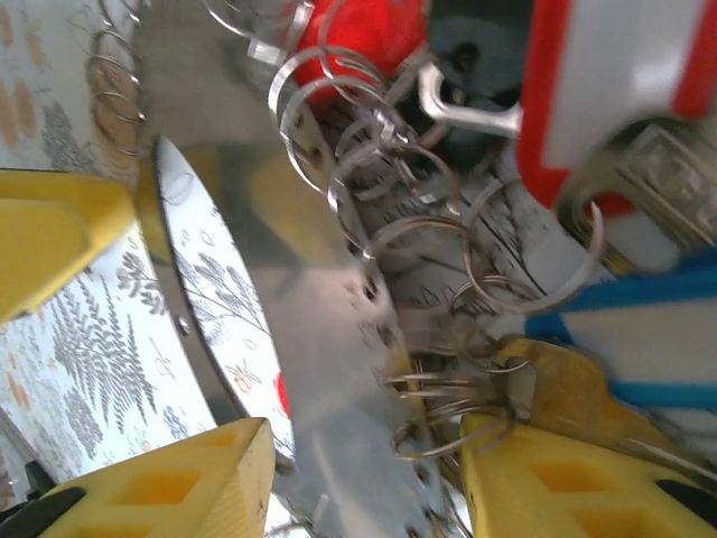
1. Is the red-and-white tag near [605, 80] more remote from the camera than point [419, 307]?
No.
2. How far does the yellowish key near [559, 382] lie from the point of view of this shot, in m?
Around 0.078m.
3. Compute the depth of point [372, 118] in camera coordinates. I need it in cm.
Around 9.0cm.
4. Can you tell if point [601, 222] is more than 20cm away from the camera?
No.
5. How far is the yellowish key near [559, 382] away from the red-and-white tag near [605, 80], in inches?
Around 2.0in.
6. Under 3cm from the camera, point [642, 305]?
No.
